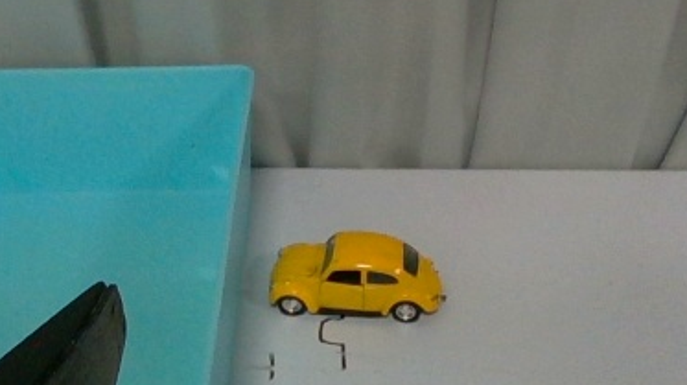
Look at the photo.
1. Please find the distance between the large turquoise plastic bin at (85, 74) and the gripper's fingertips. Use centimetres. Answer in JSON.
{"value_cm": 44.4}
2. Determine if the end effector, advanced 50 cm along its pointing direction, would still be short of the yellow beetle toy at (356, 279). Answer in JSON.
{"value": false}
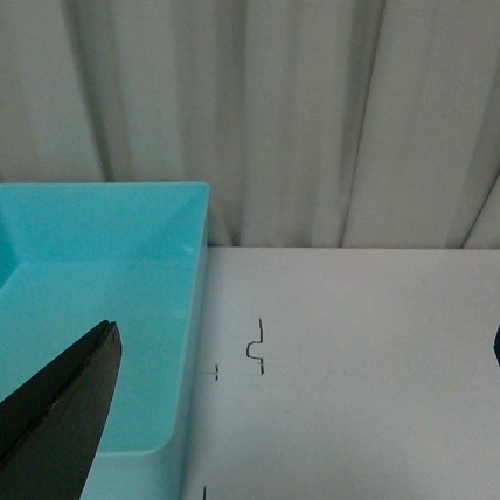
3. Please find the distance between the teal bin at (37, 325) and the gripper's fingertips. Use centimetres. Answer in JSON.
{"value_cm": 43.6}
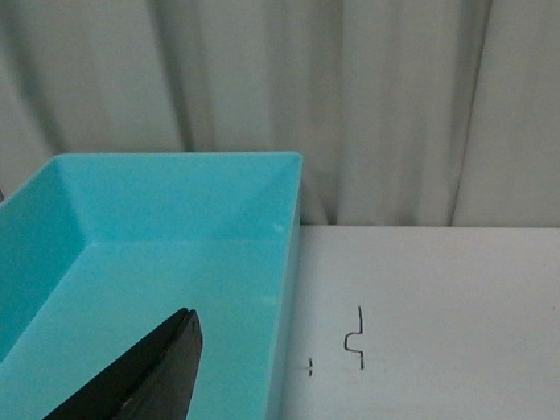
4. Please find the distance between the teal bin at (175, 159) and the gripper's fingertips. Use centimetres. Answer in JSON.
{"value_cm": 44.6}
